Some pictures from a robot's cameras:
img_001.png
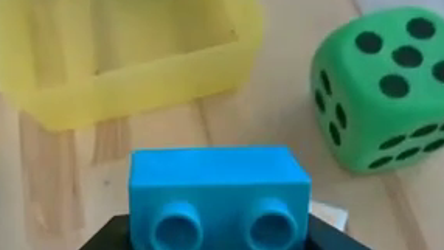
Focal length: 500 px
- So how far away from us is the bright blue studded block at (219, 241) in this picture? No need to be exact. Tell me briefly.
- Along the camera's viewing axis, the bright blue studded block at (219, 241) is 9 centimeters out.
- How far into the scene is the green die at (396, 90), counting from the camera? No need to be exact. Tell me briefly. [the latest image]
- The green die at (396, 90) lies at roughly 30 centimeters from the camera.
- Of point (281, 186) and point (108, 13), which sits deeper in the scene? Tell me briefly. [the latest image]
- Between point (281, 186) and point (108, 13), the one lying at greater depth is point (108, 13).
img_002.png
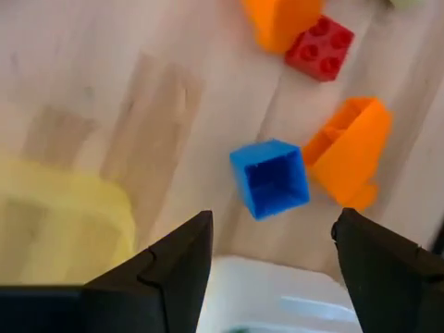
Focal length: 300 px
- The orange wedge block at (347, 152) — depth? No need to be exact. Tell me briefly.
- Measured from the camera, the orange wedge block at (347, 152) is 18 centimeters away.
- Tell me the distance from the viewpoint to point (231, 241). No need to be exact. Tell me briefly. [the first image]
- From the lens, point (231, 241) is about 9 centimeters away.
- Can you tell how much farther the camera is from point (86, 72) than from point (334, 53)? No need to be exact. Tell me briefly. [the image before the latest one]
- Point (86, 72) sits deeper in the scene than point (334, 53), by 9 centimeters.
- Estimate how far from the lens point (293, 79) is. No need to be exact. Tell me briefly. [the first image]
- Point (293, 79) lies at roughly 40 centimeters from the camera.
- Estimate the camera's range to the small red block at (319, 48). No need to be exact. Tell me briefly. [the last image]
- The small red block at (319, 48) appears at a camera distance of 18 centimeters.
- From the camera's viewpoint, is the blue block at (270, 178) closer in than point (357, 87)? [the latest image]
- yes
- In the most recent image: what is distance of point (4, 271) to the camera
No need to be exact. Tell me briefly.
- The camera sees point (4, 271) at a depth of 20 centimeters.
